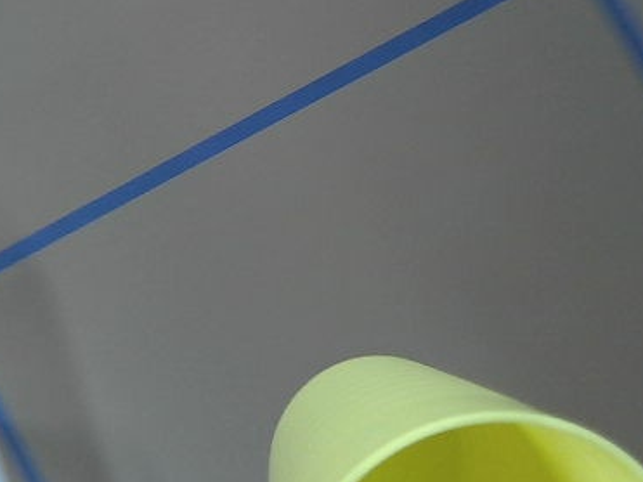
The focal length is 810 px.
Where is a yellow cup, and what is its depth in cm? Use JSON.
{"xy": [408, 465], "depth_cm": 24.1}
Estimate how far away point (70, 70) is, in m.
0.450
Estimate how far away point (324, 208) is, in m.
0.424
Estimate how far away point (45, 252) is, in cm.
45.5
